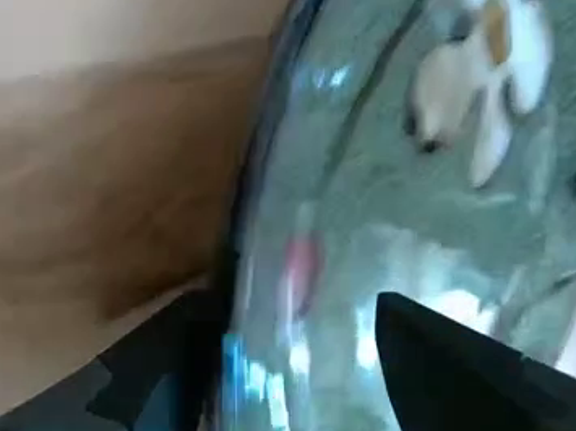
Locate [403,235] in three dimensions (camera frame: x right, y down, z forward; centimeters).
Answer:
(3.0, 0.5, 14.1)

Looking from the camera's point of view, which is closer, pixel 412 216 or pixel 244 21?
pixel 244 21

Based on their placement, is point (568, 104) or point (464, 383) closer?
point (464, 383)

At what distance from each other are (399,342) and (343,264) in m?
0.034

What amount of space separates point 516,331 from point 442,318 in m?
0.121

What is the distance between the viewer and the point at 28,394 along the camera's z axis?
8.3 centimetres

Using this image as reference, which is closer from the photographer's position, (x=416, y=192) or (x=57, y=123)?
(x=57, y=123)

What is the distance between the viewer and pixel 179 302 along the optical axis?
95mm

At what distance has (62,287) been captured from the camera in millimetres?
84

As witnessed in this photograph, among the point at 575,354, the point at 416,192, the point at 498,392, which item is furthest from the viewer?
the point at 575,354

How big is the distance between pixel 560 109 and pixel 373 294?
0.112m

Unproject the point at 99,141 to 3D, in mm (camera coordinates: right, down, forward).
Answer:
(-31, -12, 83)

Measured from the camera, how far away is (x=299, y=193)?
111 millimetres

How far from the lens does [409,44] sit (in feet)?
0.422

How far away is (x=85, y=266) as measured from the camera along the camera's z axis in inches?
3.39

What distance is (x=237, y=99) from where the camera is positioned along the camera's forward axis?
0.338 ft

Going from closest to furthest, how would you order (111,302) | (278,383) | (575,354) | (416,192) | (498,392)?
(498,392) → (111,302) → (278,383) → (416,192) → (575,354)

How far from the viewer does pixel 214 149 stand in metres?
0.102

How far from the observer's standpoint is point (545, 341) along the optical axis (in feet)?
0.694

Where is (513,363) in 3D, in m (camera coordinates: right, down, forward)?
(0.032, 0.021, 0.075)

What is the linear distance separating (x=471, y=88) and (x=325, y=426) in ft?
0.331

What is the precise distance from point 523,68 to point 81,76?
0.144m

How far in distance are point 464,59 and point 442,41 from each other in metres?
0.014
